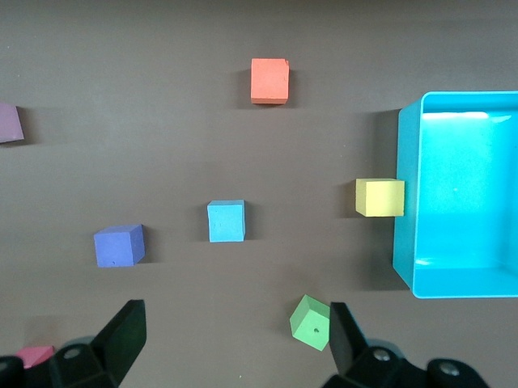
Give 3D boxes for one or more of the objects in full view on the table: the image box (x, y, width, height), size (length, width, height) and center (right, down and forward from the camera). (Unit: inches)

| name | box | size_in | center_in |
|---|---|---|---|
| orange cube | [251, 58, 38, 46] | [2.6, 2.3, 2.4] | [0.7, -7.2, 20.6] |
| yellow cube | [355, 179, 50, 38] | [2.7, 2.4, 2.4] | [8.1, 0.1, 21.5] |
| light blue cube | [94, 225, 51, 43] | [2.7, 2.6, 2.3] | [-9.6, 3.5, 22.1] |

